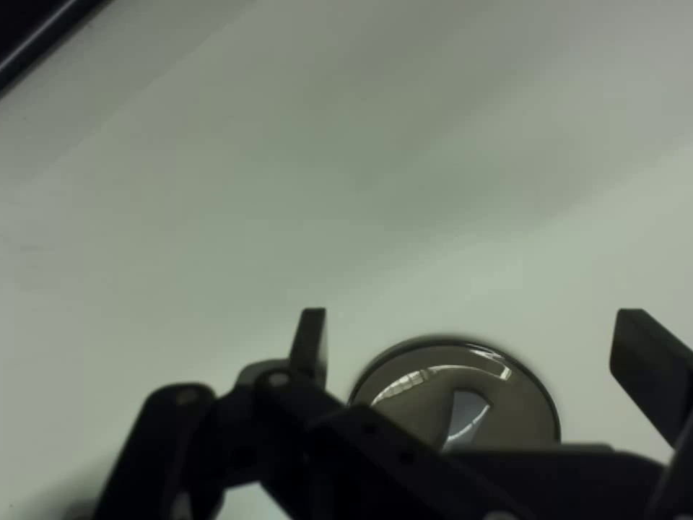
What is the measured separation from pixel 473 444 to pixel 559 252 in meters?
0.106

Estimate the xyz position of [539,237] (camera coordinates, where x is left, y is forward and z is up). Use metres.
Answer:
(-0.090, 0.243, 0.010)

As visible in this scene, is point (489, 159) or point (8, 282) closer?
point (489, 159)

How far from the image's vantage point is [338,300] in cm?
27.1

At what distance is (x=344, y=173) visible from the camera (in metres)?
0.250

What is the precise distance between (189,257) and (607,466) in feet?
0.753

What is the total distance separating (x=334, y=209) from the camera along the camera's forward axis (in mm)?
256

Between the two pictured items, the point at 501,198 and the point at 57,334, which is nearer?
the point at 501,198

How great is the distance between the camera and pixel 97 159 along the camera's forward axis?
0.887 ft

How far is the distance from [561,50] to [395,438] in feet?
0.627

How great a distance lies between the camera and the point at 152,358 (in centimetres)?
30.2

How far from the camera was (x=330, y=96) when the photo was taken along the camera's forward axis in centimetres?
24.0

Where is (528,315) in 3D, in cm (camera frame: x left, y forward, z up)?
(-8.9, 25.5, -2.7)

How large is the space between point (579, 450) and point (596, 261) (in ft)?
0.547

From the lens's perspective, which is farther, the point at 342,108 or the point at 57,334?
the point at 57,334

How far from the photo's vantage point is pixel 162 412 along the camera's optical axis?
0.105m

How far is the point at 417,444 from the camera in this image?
8.9cm

